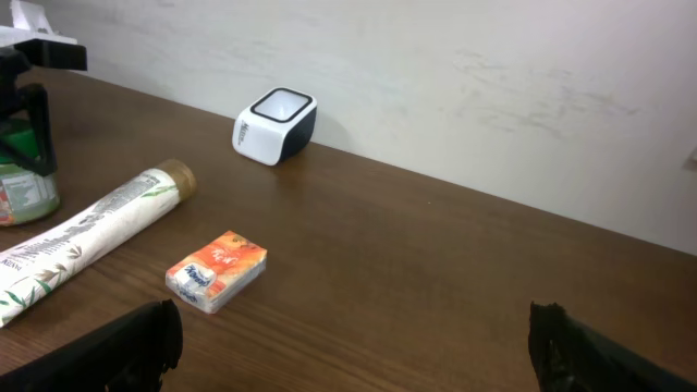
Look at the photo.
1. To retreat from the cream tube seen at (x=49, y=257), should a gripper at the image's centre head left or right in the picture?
right
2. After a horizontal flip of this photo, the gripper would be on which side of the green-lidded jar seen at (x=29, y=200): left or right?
left
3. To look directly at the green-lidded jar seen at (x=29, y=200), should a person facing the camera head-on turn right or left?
right
